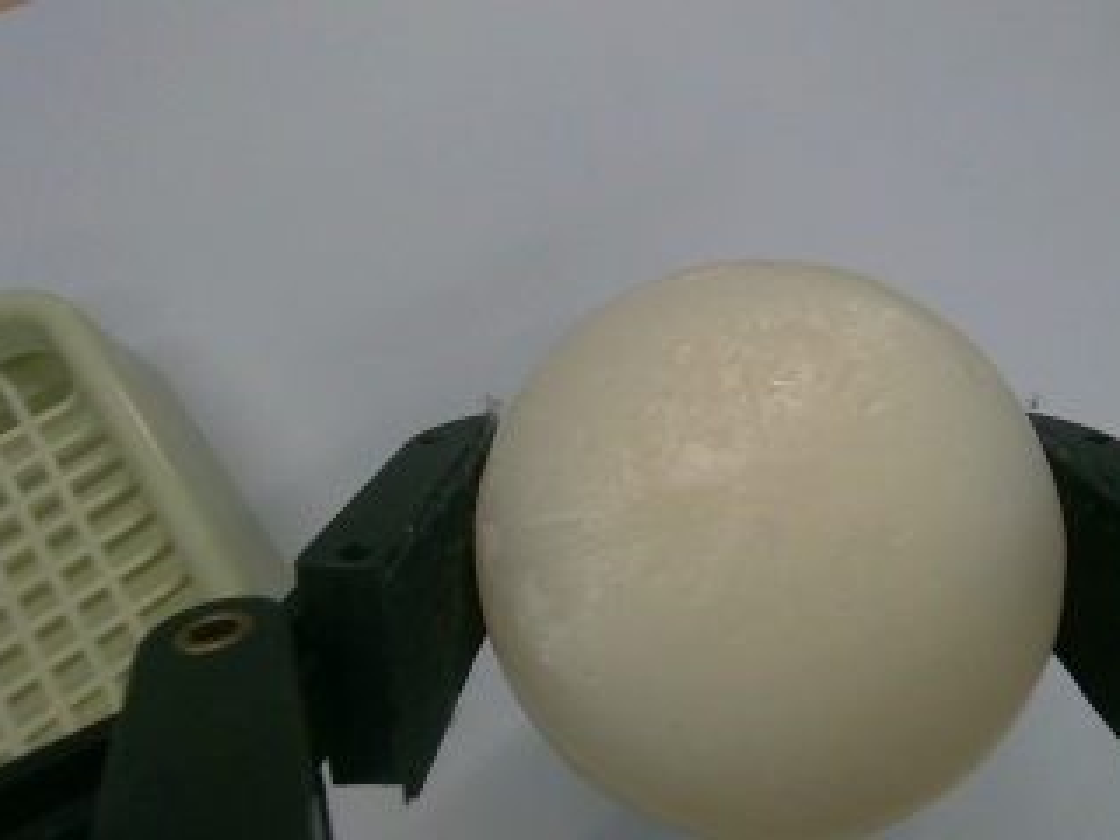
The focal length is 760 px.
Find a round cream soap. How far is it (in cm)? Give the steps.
Location: (771, 551)
Edge pixels: (477, 551), (1062, 551)
Size in pixels = 1062 − 477 = 585 px
Actual size ≈ 6.0 cm
Distance from the camera = focal length × actual size / size in pixels = 760 × 6.0 / 585 = 7.8 cm
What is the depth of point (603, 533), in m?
0.07
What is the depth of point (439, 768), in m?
0.16
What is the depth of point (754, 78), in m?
0.26
